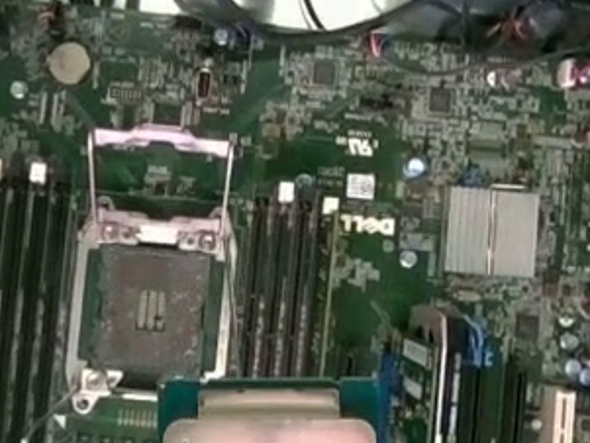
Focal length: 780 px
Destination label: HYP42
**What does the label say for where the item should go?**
The destination label says HYP42.

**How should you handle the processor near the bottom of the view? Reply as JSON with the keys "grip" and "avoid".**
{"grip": "hold it gently by the edges", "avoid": "touching the contacts on its underside"}

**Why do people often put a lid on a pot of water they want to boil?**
A lid traps heat and steam, so the water comes to the boil sooner.

**Distance of the spot at (577,100) from the lens? Report lengths in inches. Answer in JSON.**
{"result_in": 15.6}

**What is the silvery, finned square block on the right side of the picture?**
It is a metal heatsink mounted on the motherboard.

**i need the depth for the spot at (383,20)
Report lengths in inches. Answer in JSON.**
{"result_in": 14.7}

**distance camera the motherboard socket at (147,308)
Report lengths in inches. Answer in JSON.**
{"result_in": 14.4}

**Work out how far the spot at (394,32) is from the camera's viewpoint. Report lengths in inches. Answer in JSON.**
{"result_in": 15.7}

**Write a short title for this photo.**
Green Dell motherboard with open CPU socket

